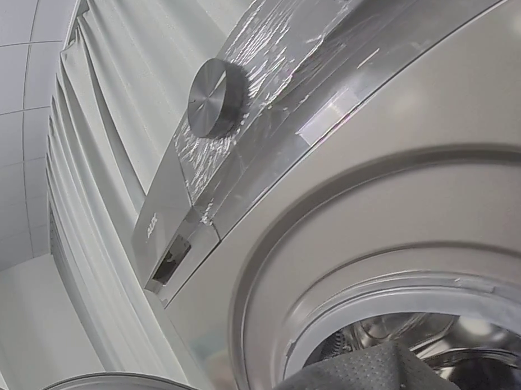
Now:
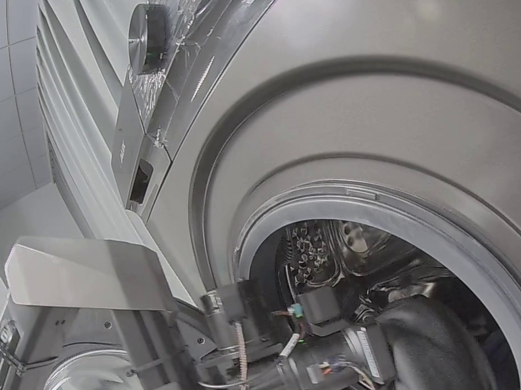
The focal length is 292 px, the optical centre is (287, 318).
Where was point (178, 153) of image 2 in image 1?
[230, 232]
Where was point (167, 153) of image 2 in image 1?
[215, 231]
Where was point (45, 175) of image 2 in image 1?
[43, 246]
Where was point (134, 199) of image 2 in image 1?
[157, 279]
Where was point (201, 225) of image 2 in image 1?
[241, 314]
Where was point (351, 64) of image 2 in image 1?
[476, 152]
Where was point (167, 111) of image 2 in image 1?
[226, 184]
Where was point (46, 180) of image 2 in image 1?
[44, 251]
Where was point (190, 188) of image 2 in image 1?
[238, 272]
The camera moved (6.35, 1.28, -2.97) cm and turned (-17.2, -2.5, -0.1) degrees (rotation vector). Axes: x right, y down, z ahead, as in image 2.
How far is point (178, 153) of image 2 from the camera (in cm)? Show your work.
In image 1: (230, 232)
Lens distortion: too large to triangulate
Depth by eye: about 23.8 cm
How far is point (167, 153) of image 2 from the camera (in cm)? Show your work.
In image 1: (215, 231)
Lens distortion: too large to triangulate
Depth by eye: about 24.8 cm
